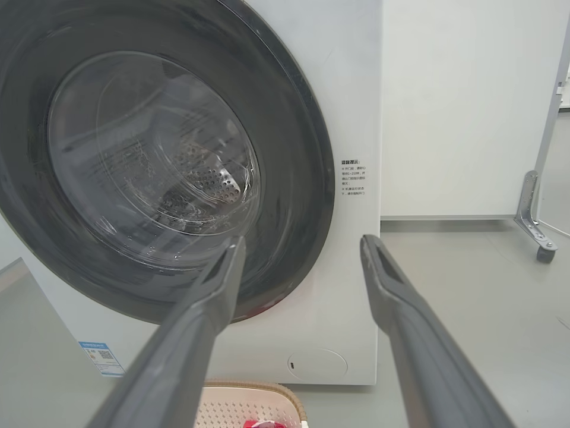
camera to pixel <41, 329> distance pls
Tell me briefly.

The distance between the lens and pixel <41, 329> is 93.4 cm.

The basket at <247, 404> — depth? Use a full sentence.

The distance between the lens and the basket at <247, 404> is 49.5 cm.

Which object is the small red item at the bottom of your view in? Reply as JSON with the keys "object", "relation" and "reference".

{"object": "red item", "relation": "in", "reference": "basket"}

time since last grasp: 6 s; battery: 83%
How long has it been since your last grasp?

6 s

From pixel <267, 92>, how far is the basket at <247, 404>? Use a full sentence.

The distance from pixel <267, 92> to the basket at <247, 404> is 50.0 cm.

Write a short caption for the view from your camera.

Gripper facing a front-loading washing machine

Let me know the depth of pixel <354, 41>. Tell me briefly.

The depth at pixel <354, 41> is 33.2 cm.

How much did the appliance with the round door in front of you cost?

Can't tell from the photo

